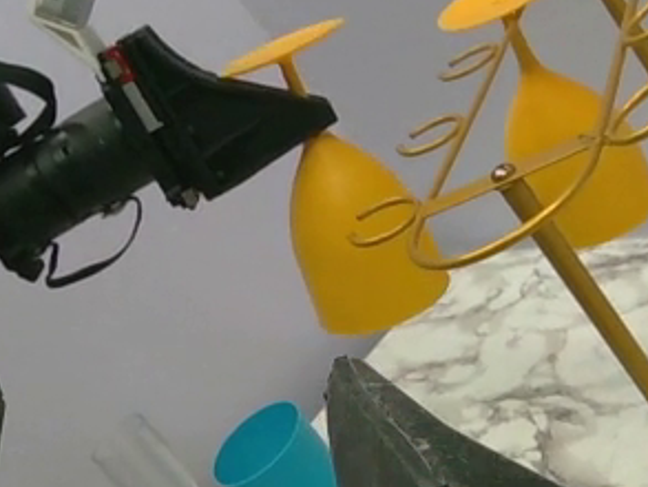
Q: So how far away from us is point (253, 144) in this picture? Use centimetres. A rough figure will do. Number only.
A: 49
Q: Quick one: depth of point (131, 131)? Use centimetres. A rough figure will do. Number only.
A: 46
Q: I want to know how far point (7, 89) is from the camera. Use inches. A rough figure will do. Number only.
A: 19
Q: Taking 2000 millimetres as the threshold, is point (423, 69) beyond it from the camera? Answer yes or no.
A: no
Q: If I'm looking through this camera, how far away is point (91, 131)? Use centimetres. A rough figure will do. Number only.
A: 46
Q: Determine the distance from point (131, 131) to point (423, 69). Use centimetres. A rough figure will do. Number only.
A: 52
